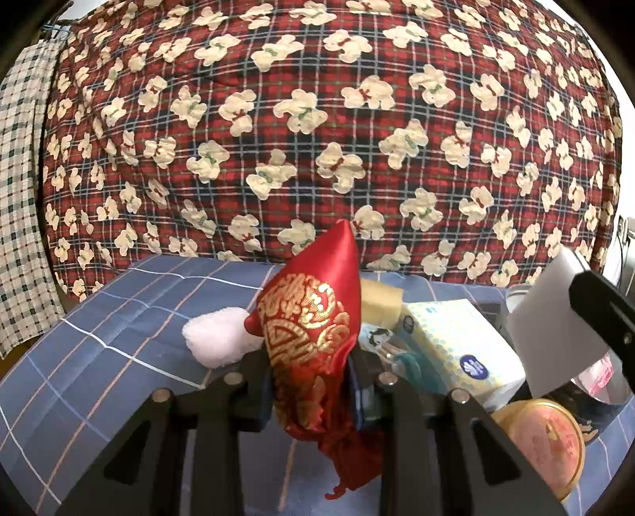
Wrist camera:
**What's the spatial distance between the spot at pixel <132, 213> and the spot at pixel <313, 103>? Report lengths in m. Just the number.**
0.441

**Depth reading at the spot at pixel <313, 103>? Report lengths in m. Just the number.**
0.287

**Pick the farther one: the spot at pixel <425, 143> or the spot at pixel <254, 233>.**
spot at pixel <254, 233>

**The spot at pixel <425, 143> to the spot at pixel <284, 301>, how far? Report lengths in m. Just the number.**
0.344

